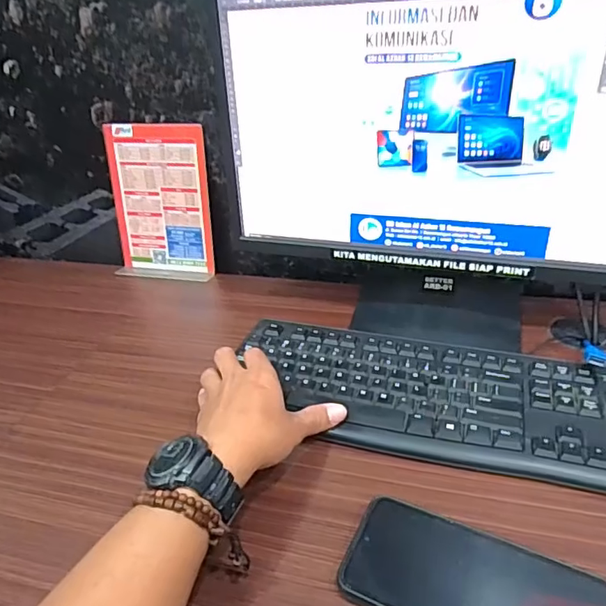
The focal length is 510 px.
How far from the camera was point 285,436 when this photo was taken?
0.39 m

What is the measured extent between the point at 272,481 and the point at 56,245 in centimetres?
64.2

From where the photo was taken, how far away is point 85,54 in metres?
0.68

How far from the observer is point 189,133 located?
2.263 ft

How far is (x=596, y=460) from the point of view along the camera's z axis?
39.7cm

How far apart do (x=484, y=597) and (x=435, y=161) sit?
1.267 ft

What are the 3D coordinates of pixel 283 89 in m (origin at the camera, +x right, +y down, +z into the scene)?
(-0.020, -0.225, 0.535)

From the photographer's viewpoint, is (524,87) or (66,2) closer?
(524,87)

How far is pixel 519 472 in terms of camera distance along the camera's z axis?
40.1 cm

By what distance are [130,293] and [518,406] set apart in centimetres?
54.3

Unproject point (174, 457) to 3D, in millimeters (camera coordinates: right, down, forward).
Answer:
(-84, 101, 333)

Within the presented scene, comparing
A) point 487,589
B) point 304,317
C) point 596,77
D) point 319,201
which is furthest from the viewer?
point 304,317

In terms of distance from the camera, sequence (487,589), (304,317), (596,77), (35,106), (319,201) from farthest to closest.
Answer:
1. (35,106)
2. (304,317)
3. (319,201)
4. (596,77)
5. (487,589)

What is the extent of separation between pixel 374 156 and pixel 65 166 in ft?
1.64

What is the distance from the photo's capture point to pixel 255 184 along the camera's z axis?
1.960 ft

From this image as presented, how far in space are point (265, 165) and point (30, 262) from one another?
0.47 metres

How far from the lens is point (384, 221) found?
56.8 cm

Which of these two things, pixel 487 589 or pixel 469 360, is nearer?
pixel 487 589

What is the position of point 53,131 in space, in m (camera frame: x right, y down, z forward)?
(-0.371, -0.255, 0.756)

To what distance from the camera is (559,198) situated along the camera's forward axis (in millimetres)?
503

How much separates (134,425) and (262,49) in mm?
397

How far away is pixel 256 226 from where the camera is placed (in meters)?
0.62

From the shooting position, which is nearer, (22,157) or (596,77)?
(596,77)
